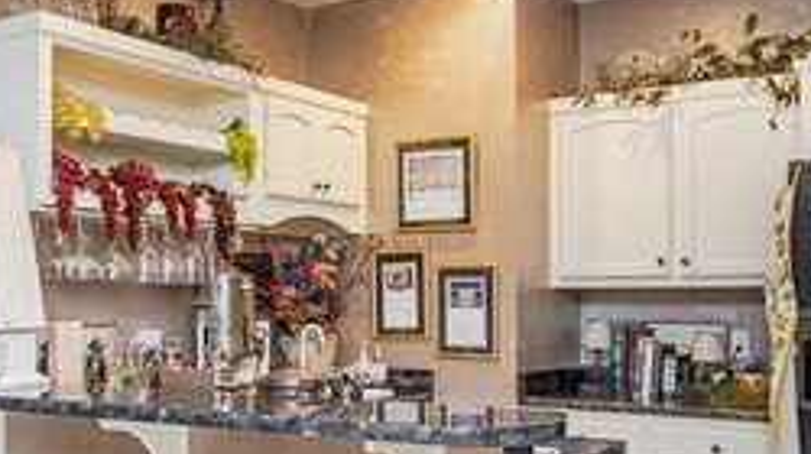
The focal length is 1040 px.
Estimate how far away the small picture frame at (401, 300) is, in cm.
452.0
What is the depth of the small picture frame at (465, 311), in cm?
431.6
